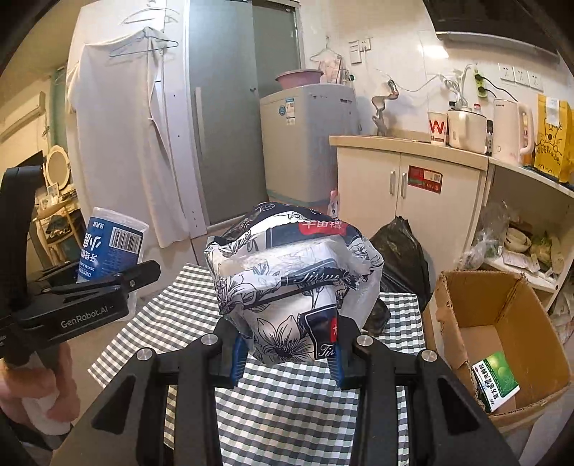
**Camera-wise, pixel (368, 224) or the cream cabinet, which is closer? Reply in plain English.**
The cream cabinet, I think.

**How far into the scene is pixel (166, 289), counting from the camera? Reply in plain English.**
48.1 centimetres or so.

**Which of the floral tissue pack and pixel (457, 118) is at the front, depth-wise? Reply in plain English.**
The floral tissue pack is nearer the lens.

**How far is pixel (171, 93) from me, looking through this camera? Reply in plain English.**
That's 92.4 centimetres.

